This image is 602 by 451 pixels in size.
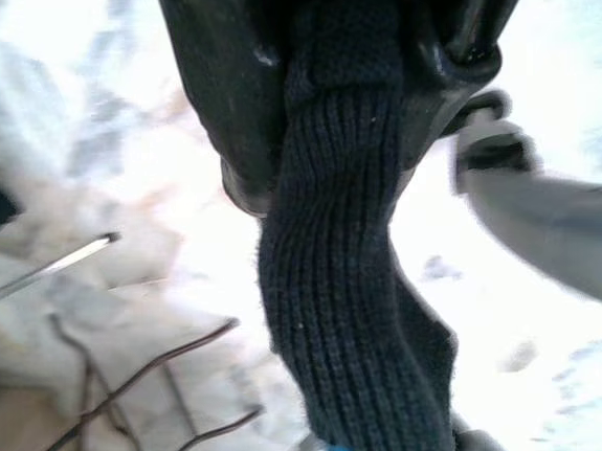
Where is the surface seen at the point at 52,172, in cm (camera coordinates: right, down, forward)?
(-60.3, -13.0, 99.4)

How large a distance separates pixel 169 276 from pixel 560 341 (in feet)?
3.341

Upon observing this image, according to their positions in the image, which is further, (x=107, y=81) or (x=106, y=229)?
(x=106, y=229)

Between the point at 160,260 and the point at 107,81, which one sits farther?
the point at 160,260

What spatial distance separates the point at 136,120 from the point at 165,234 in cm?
28.7

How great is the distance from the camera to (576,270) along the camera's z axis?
0.290m

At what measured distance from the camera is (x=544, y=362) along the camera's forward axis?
1084 millimetres

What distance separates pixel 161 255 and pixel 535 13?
951mm

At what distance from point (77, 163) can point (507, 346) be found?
1.163 m

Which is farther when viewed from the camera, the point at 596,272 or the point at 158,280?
the point at 158,280

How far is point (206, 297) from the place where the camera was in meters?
1.133

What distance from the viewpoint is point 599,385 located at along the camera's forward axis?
1.108 metres

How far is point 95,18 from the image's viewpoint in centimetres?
83.5

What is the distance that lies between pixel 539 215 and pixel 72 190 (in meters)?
1.018

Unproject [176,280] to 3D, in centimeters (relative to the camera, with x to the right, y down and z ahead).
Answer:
(-33.7, 15.0, 111.6)

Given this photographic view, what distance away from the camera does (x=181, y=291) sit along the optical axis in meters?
1.132

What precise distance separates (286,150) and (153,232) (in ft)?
3.453

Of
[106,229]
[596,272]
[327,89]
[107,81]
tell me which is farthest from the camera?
[106,229]

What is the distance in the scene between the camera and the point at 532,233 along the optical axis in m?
0.330

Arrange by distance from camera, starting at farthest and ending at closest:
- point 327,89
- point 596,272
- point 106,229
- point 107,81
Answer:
point 106,229, point 107,81, point 596,272, point 327,89

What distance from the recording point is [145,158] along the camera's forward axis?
0.952 meters

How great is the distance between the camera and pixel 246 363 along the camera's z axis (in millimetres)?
1263

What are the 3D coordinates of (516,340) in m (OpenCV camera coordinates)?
(0.548, 0.293, 1.060)
